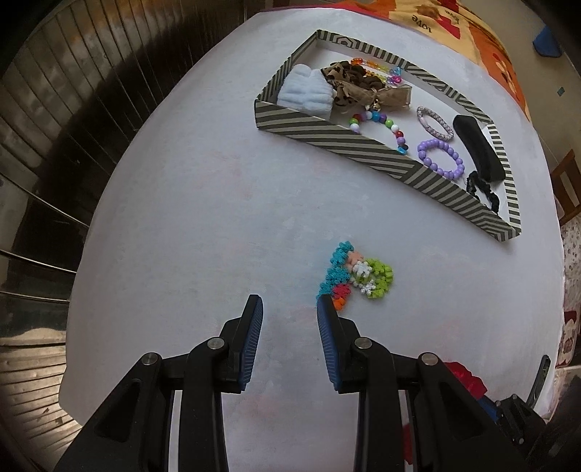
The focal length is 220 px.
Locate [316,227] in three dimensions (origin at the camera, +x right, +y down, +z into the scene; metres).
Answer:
(0.020, -0.012, 0.172)

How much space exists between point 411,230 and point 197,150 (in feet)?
0.68

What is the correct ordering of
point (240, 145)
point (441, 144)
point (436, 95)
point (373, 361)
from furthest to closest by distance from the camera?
point (436, 95)
point (441, 144)
point (240, 145)
point (373, 361)

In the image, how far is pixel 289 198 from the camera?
0.579 ft

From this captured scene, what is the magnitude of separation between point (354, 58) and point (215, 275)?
0.34m

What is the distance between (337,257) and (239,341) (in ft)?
0.31

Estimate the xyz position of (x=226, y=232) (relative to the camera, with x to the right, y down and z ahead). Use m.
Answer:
(-0.049, -0.008, 0.165)

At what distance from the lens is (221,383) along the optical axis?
0.211ft

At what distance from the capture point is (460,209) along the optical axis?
0.18m

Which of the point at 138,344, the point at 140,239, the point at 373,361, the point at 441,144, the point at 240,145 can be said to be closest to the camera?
the point at 373,361

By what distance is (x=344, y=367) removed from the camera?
7.0 centimetres

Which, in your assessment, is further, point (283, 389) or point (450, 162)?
point (450, 162)

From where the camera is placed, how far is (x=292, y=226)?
171 mm

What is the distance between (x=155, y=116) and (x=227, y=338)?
0.796 feet

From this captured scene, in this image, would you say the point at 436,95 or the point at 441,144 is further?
the point at 436,95

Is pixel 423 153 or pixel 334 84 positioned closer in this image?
pixel 334 84

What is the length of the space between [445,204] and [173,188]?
26.3cm

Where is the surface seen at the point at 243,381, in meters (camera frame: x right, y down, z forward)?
(-0.017, 0.050, 0.069)

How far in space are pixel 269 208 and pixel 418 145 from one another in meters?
0.19

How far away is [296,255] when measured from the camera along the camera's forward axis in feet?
0.54

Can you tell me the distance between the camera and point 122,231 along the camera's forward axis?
0.509ft

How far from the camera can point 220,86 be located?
205 millimetres

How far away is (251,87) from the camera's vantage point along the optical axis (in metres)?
0.21
